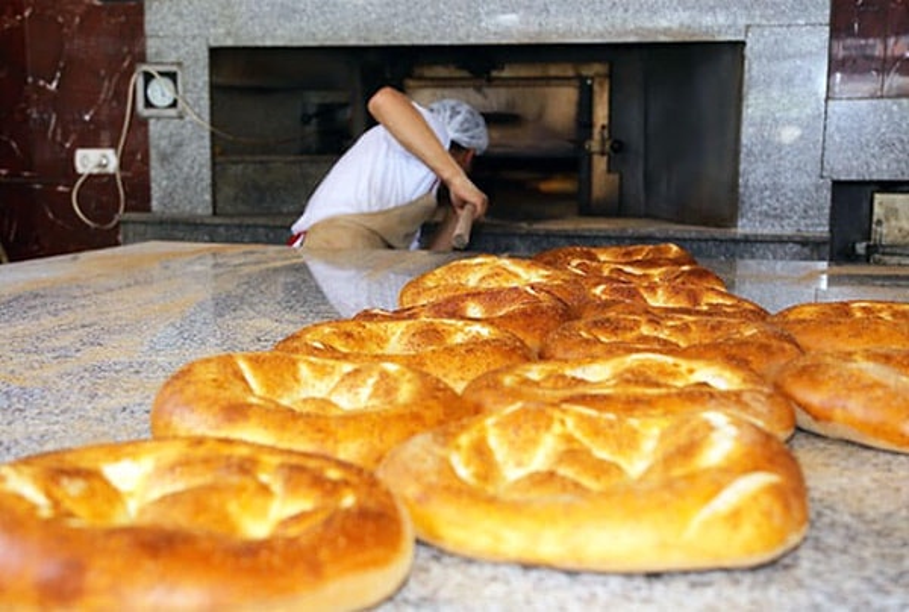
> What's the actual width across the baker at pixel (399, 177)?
0.52 metres.
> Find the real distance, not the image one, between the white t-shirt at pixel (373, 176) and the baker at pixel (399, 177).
0.09 metres.
